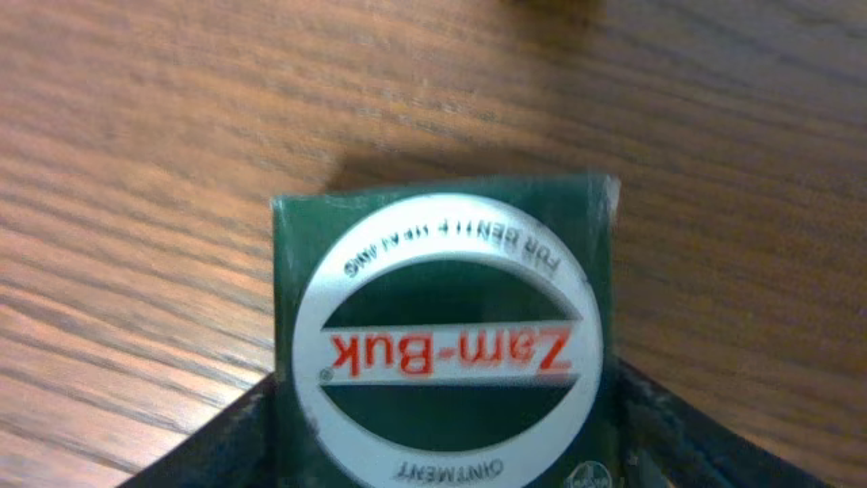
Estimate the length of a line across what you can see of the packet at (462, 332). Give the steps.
True span ~ 5.8 cm
Endpoints: (277, 335), (610, 330)
Span in the image = sqrt((610 - 277)**2 + (335 - 330)**2) = 333 px
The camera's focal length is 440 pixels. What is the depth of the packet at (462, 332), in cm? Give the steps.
Distance from the camera = focal length * true span / span in the image = 440 * 5.8 / 333 = 7.7 cm
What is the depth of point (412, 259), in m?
0.076
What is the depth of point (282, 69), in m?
0.106
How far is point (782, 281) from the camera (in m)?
0.106
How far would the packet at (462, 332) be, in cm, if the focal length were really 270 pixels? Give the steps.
Distance from the camera = focal length * true span / span in the image = 270 * 5.8 / 333 = 4.7 cm
